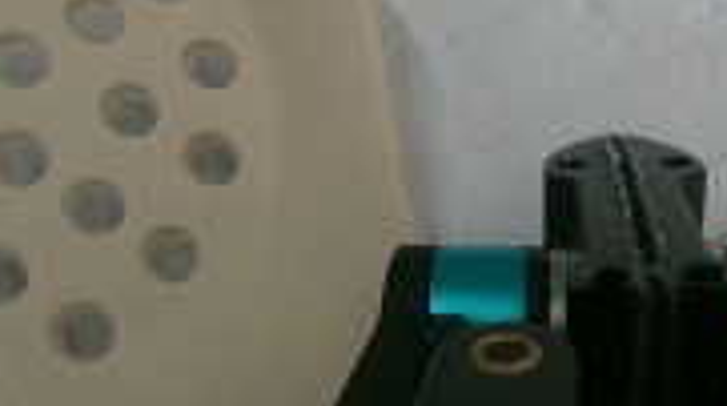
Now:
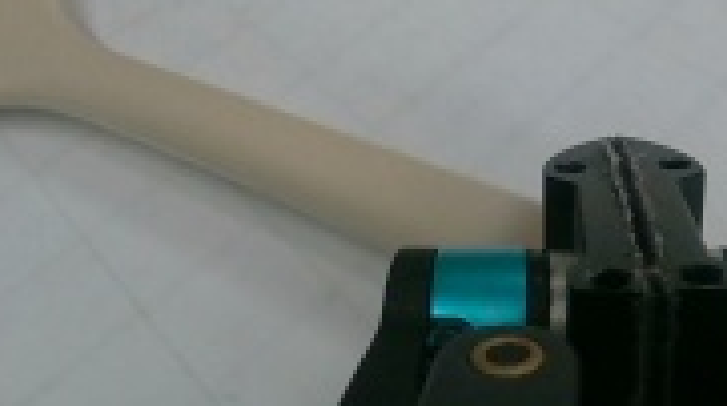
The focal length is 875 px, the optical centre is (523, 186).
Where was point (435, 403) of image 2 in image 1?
on the gripper
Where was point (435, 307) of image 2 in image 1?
on the gripper
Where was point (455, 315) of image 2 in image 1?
on the gripper
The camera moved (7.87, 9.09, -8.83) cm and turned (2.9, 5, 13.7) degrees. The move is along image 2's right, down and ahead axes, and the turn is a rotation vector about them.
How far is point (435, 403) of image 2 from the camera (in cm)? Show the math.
Match in image 1: it moves with the camera, so can't triangulate
Depth ~ 6.5 cm
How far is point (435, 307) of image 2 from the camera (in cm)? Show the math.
Match in image 1: it moves with the camera, so can't triangulate
Depth ~ 8.3 cm
